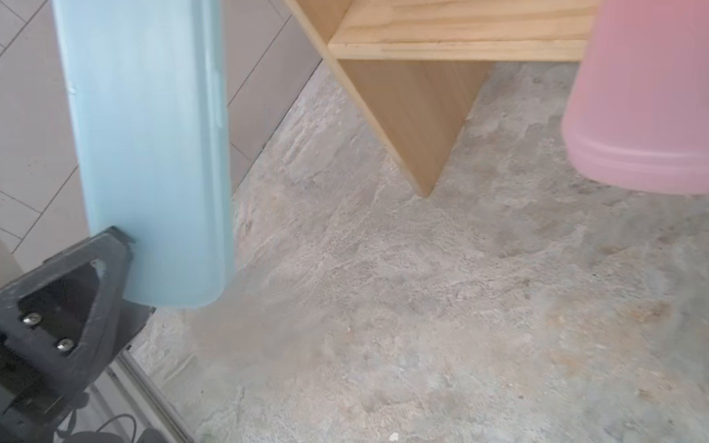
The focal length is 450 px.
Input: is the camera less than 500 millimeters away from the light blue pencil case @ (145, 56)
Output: Yep
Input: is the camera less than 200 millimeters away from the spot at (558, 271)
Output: Nope
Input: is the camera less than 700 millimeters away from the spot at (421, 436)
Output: Yep
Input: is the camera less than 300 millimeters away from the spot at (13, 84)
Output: Nope
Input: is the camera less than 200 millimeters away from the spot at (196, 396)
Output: Nope
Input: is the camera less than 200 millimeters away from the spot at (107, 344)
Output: Nope
